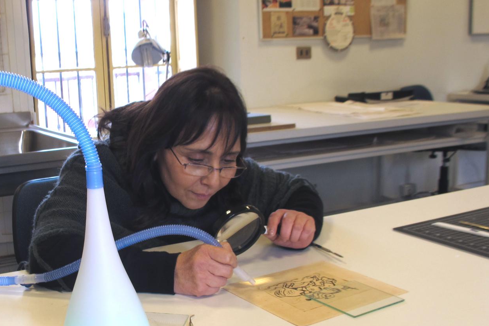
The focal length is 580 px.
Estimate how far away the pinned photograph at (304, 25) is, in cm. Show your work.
Edges: (292, 26), (319, 26)
True span ~ 15.6 cm
Span in the image = 319 - 292 = 27 px
Distance from the camera = focal length * true span / span in the image = 580 * 15.6 / 27 = 335.1 cm
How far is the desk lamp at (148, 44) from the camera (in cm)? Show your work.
Edges: (145, 20), (145, 67)
True span ~ 20.9 cm
Span in the image = 67 - 20 = 47 px
Distance from the camera = focal length * true span / span in the image = 580 * 20.9 / 47 = 257.9 cm
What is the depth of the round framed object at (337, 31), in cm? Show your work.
Edges: (338, 11), (338, 51)
True span ~ 23.7 cm
Span in the image = 51 - 11 = 40 px
Distance from the camera = focal length * true span / span in the image = 580 * 23.7 / 40 = 343.6 cm
